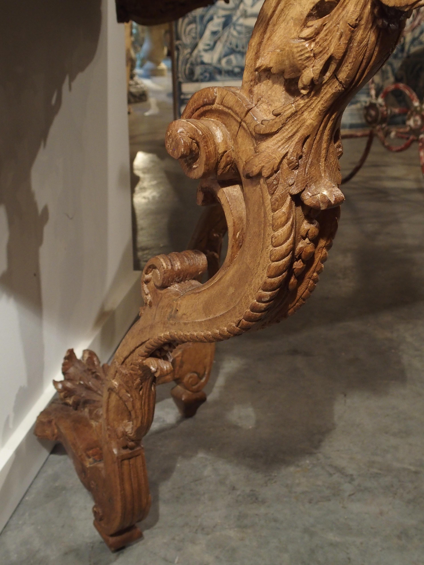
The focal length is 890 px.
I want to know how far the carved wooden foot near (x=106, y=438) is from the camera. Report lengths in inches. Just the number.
42.0
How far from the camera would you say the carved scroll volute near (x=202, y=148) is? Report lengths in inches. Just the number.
34.2
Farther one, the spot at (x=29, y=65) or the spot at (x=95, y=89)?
spot at (x=95, y=89)
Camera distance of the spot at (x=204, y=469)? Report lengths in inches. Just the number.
48.8
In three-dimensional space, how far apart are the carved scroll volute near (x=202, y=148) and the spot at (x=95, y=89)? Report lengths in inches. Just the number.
23.9
